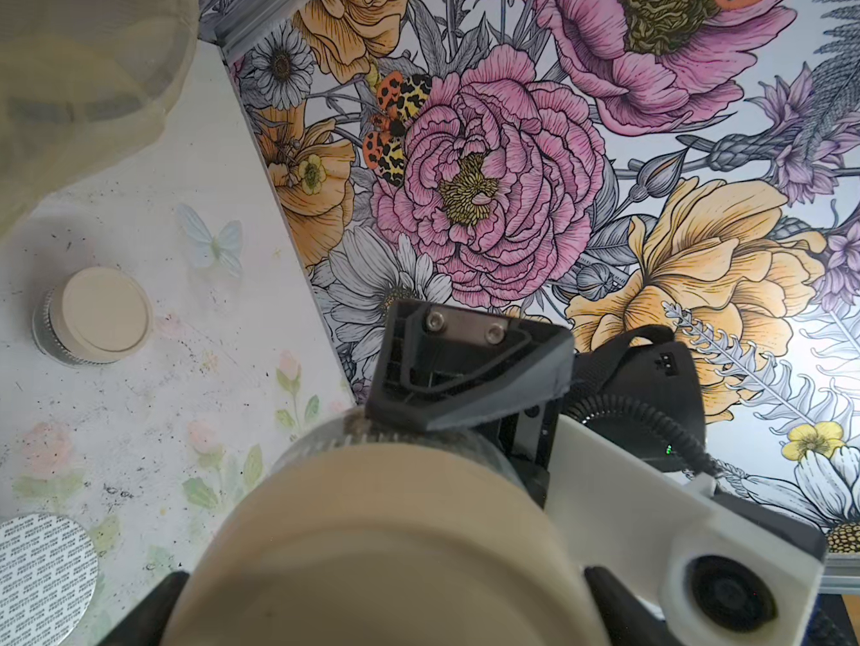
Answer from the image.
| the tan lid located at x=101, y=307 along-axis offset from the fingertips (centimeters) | 29.3 |
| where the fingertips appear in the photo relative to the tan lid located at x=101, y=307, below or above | below |
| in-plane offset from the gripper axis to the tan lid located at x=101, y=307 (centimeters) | 25.3 to the left, 5.0 down |
